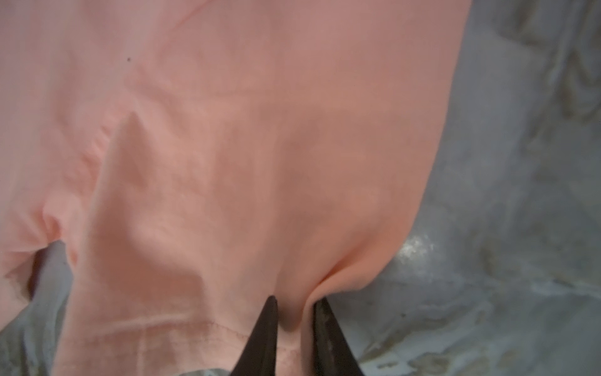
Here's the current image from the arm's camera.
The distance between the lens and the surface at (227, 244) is 102mm.
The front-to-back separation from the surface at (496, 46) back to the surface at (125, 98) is 33mm.
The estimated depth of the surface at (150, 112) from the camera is 104mm.
